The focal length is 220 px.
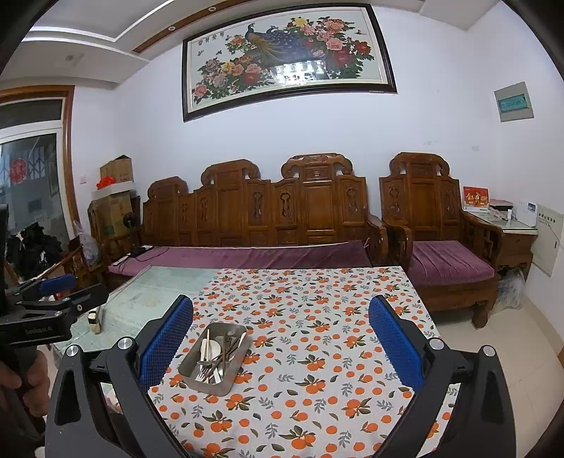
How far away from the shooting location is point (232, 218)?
5.607ft

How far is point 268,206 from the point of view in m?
1.63

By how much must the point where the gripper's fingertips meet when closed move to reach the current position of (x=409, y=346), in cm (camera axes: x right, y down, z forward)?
(5.1, 0.8, -6.0)

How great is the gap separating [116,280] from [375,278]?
1.87 metres

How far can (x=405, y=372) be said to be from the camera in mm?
66

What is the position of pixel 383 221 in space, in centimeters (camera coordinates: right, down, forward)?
(64.4, -10.2, 125.7)

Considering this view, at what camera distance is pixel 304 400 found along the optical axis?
36.0 centimetres

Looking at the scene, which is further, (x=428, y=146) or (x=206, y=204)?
(x=206, y=204)

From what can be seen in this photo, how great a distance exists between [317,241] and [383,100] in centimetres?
121.1

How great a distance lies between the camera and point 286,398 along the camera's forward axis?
36.9 cm

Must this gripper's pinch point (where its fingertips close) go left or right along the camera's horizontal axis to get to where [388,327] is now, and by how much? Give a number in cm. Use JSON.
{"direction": "right", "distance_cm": 5.1}

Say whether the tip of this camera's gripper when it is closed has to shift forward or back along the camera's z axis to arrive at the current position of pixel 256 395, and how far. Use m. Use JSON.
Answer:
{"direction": "forward", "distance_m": 0.252}

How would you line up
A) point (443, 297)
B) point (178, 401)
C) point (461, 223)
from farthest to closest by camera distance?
point (461, 223) > point (443, 297) > point (178, 401)

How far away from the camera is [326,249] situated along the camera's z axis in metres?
1.42

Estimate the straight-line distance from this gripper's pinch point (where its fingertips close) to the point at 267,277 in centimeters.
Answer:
80.6

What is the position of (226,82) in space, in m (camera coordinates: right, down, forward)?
(-0.455, -1.305, 1.450)

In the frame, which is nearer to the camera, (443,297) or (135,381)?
(135,381)

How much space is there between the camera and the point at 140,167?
6.250ft

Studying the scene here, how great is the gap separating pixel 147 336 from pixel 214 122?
1.91m

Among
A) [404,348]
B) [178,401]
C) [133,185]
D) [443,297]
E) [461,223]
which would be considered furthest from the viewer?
[133,185]

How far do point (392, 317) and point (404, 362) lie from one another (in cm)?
2.5

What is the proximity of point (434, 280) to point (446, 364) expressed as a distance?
1.09 meters

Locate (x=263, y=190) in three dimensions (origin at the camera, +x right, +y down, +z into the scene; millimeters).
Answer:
(-135, -362, 1633)

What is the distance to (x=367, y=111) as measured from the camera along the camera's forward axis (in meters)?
1.32

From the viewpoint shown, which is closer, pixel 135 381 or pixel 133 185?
pixel 135 381

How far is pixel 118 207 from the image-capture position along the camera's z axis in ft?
5.66

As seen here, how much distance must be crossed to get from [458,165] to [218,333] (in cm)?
191.5
